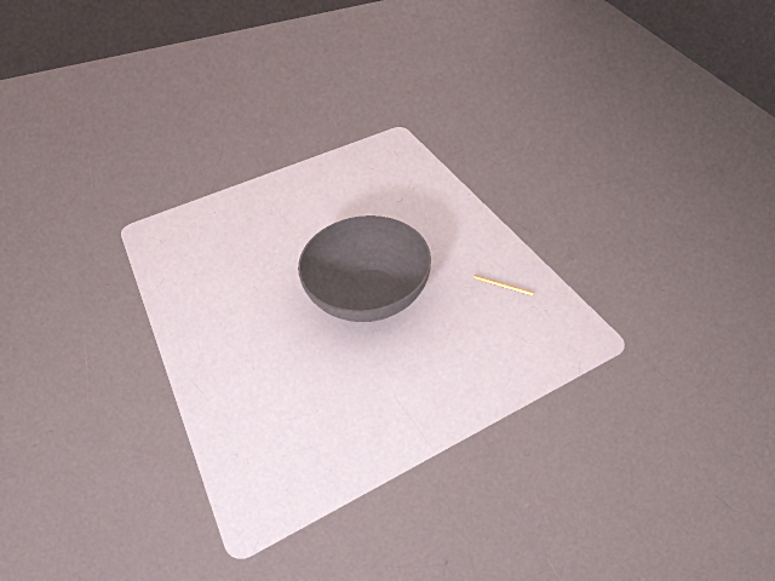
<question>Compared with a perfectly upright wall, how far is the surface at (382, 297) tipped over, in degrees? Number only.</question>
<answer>90</answer>
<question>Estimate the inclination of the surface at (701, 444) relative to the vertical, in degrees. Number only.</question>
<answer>90</answer>
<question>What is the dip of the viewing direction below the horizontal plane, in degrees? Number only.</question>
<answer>49</answer>
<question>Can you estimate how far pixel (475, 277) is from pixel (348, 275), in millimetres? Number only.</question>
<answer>144</answer>
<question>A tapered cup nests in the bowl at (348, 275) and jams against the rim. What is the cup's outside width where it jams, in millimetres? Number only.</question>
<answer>136</answer>
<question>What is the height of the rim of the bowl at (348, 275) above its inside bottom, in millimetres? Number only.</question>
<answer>49</answer>
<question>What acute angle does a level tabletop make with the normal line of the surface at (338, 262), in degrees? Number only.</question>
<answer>49</answer>
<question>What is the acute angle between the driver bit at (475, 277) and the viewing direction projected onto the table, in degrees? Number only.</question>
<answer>60</answer>
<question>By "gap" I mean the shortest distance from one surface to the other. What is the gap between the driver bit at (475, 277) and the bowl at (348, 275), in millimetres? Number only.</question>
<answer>60</answer>
